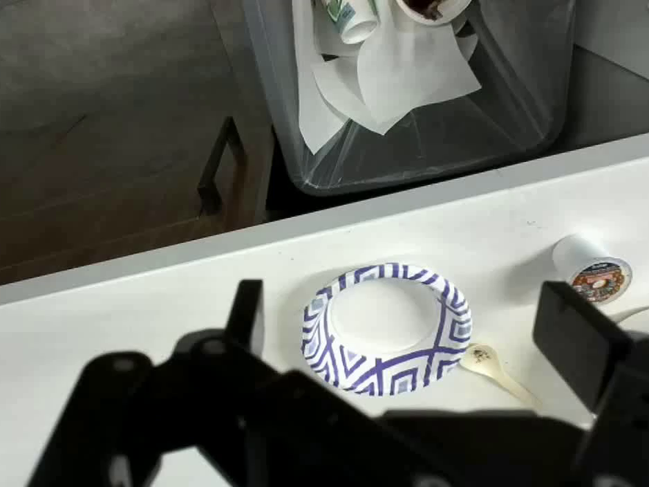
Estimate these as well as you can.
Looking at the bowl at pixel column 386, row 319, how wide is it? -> 150 mm.
